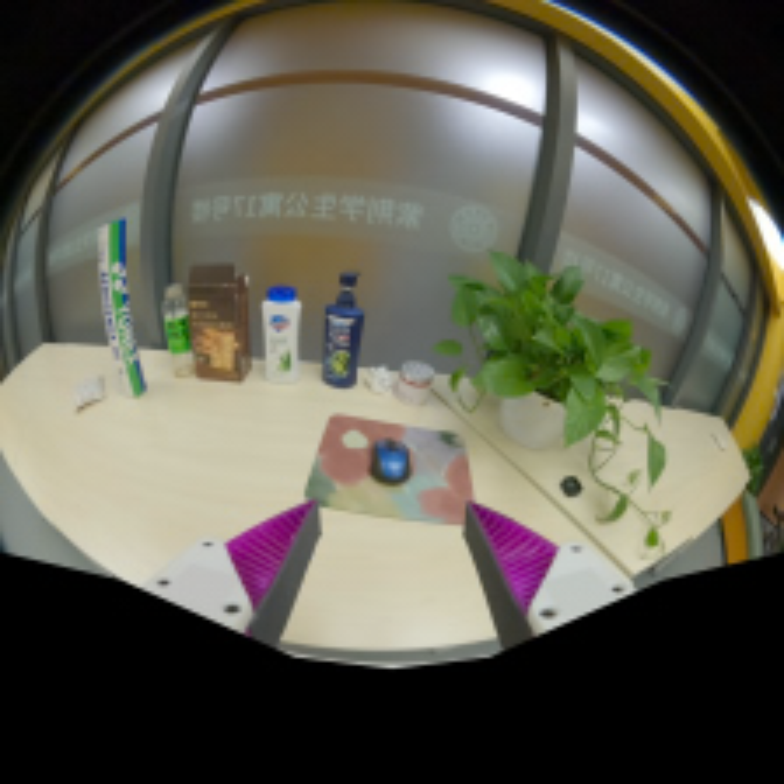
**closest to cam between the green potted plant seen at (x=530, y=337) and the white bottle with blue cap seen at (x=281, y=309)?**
green potted plant

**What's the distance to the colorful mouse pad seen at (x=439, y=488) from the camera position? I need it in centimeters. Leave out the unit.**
46.3

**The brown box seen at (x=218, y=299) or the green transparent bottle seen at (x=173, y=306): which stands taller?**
brown box

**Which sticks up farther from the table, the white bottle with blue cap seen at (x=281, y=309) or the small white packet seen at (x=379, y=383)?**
white bottle with blue cap

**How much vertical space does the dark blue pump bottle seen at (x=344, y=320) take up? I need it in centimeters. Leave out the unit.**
22.5

